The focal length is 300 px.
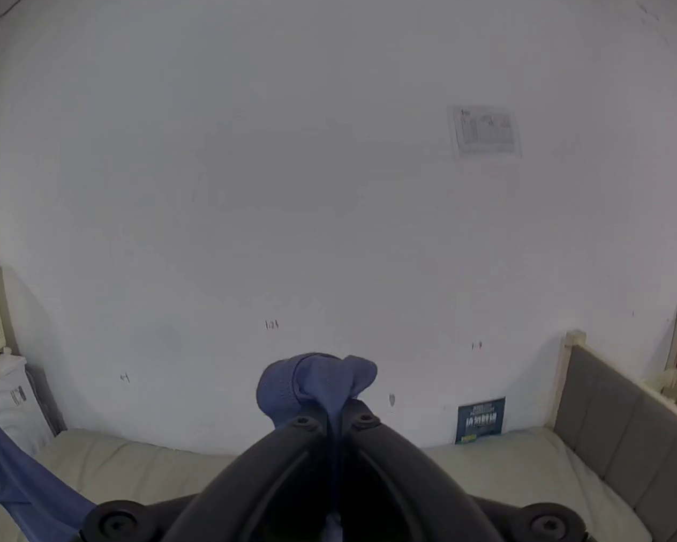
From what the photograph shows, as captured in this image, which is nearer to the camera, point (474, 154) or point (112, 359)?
point (474, 154)

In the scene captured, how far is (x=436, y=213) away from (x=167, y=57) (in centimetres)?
101.2

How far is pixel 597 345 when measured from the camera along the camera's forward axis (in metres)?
0.821

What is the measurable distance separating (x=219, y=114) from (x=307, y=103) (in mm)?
264

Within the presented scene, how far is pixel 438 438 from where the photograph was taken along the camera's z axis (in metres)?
0.907

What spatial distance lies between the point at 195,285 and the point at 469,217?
2.716 ft

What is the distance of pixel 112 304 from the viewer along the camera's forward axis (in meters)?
0.882

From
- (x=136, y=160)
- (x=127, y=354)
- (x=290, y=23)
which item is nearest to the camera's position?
(x=290, y=23)

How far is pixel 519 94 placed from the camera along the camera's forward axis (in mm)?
732

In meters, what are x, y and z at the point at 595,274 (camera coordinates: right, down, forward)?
(0.871, 0.007, 0.792)

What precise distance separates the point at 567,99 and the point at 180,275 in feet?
4.529

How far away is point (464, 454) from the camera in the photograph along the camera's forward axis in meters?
0.807

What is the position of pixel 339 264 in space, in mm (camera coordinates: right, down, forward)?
(4, -18, 835)

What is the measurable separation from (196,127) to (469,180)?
81.6cm

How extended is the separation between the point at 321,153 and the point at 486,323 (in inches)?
27.18

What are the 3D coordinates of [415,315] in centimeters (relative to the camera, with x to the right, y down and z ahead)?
(22.2, 12.7, 84.9)

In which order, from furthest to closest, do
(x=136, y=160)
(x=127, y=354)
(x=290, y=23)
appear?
(x=127, y=354) > (x=136, y=160) > (x=290, y=23)

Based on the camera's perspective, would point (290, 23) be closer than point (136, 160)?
Yes

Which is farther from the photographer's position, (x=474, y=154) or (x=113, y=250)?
(x=113, y=250)

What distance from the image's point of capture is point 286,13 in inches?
28.54

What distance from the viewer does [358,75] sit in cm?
75.5

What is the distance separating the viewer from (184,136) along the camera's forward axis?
792 mm

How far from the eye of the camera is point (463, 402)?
886mm
